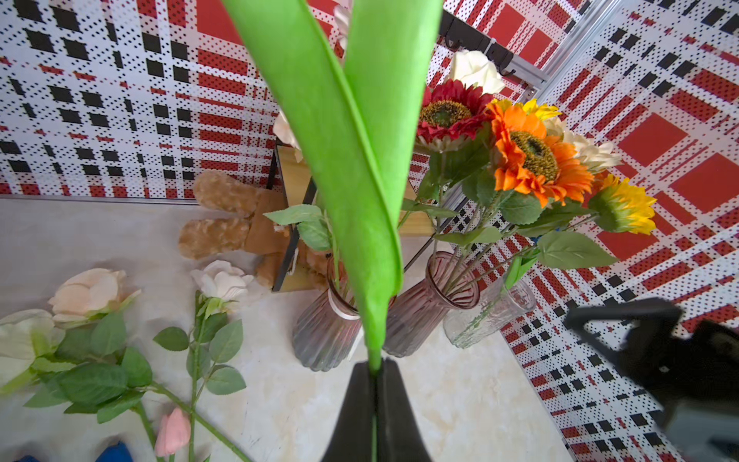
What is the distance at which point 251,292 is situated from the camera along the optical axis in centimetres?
48.1

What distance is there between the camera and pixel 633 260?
52.1 centimetres

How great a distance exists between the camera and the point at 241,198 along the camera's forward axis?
18.22 inches

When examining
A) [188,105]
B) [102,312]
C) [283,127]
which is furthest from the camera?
[188,105]

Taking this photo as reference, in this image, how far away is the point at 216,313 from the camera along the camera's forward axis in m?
0.43

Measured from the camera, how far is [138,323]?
38.6cm

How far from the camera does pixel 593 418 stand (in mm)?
581

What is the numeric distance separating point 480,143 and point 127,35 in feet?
1.56

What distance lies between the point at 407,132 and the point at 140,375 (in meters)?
0.45

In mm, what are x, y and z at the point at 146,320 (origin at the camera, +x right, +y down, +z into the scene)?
(-343, 131, 392)

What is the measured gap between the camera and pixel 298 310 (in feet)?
1.63

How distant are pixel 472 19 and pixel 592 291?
0.59m

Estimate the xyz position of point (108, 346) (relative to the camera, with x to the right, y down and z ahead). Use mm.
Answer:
(-342, 142, 334)

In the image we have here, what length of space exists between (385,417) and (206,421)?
40.9 cm

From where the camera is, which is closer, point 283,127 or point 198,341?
point 283,127

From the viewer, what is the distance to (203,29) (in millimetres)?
369

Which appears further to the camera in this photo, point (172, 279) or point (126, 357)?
point (172, 279)
